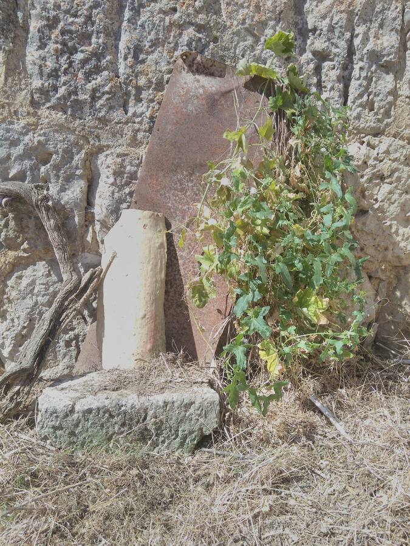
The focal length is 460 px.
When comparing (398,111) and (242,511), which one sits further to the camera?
(398,111)

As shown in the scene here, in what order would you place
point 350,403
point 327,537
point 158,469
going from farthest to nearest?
point 350,403, point 158,469, point 327,537

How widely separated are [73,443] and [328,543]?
859mm

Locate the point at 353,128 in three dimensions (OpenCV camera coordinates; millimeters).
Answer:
(662, -644, 2039)

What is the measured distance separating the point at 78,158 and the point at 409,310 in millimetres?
1644

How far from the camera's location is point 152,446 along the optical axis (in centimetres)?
158

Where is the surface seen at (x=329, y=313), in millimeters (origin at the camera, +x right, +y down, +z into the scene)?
(482, 156, 1769)

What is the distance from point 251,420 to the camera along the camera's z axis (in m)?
1.69

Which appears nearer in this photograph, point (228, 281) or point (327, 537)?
point (327, 537)

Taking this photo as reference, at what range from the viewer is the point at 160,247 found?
1892mm

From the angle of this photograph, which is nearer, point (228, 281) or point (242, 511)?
point (242, 511)

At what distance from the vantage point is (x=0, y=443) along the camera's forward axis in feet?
5.17

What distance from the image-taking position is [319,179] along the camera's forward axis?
72.2 inches

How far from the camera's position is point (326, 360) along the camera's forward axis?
1858 mm

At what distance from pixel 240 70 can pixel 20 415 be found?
1.54 meters

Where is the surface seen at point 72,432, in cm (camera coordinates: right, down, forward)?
(-45, 54, 155)

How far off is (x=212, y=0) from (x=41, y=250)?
1.33 meters

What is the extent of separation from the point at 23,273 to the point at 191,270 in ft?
2.47

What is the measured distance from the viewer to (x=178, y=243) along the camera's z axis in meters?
1.83

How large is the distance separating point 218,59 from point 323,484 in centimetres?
175

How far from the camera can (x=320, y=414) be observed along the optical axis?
5.73 feet

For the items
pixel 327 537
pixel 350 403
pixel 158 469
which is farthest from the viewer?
pixel 350 403

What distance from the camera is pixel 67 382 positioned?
5.59ft
